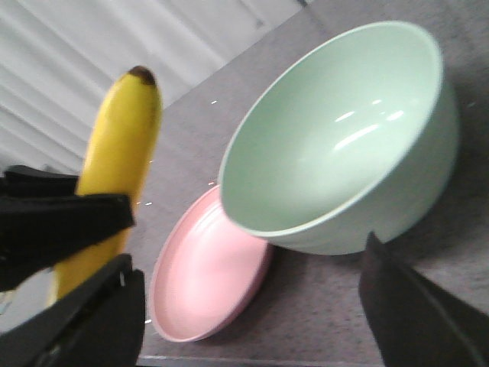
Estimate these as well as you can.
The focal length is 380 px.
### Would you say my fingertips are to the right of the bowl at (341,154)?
no

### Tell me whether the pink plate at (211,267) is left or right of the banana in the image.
right

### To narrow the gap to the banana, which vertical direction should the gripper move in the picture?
up

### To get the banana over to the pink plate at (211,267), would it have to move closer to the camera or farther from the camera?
farther

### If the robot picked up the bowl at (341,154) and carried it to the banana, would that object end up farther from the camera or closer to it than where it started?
closer

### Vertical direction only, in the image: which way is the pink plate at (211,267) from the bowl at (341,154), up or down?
down

